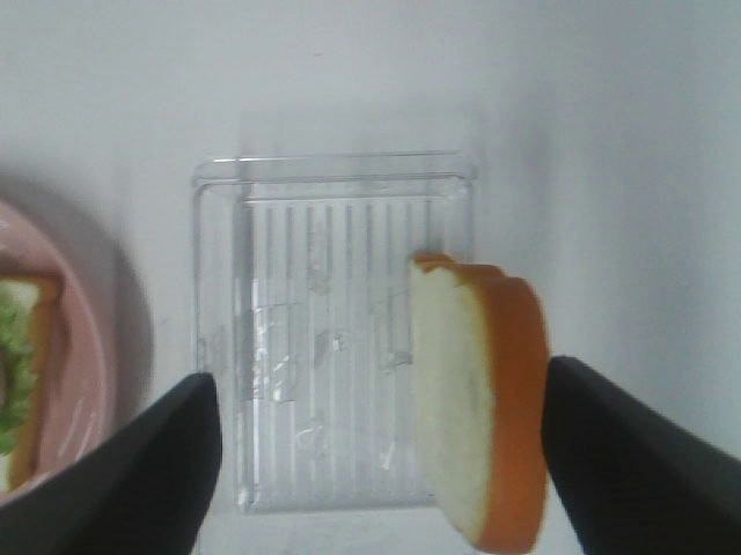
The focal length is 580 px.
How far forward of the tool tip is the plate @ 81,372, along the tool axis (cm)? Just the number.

17.0

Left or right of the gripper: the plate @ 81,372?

left

